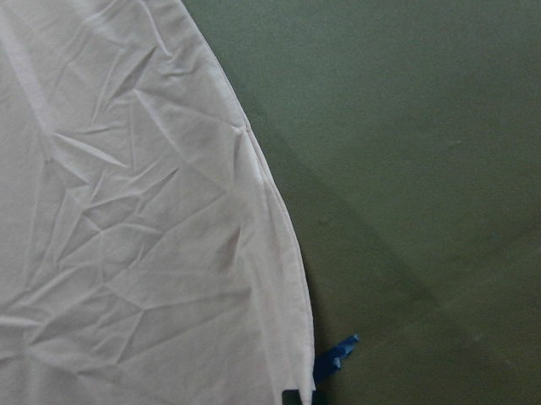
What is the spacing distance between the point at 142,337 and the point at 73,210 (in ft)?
0.268

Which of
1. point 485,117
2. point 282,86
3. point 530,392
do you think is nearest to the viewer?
point 530,392

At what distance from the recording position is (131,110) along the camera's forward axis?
227 mm

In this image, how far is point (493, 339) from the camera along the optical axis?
0.176 m

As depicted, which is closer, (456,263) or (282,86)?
(456,263)

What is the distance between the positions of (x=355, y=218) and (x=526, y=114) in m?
0.095

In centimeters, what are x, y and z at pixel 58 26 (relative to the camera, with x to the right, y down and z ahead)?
(-13.3, -11.1, 24.7)

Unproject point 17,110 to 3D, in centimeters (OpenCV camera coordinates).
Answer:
(-15.6, -5.7, 24.2)

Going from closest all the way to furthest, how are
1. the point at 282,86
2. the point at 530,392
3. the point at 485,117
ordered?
the point at 530,392
the point at 485,117
the point at 282,86

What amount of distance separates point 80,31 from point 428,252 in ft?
0.781

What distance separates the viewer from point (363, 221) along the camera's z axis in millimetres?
195

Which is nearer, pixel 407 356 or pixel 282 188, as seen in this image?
pixel 407 356

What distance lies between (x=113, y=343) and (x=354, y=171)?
15.5 cm

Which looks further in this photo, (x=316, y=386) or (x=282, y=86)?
(x=282, y=86)

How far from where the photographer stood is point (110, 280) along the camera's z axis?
0.215 metres

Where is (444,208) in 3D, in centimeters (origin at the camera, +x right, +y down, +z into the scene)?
(8.3, 0.3, 18.9)

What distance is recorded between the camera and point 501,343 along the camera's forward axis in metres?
0.176

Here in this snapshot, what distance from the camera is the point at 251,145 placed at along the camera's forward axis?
209 millimetres

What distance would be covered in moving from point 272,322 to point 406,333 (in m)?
0.063

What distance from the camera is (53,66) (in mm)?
242

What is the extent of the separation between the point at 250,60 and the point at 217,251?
0.107m

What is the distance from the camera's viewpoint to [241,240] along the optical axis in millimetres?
204

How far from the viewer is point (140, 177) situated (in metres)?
0.220
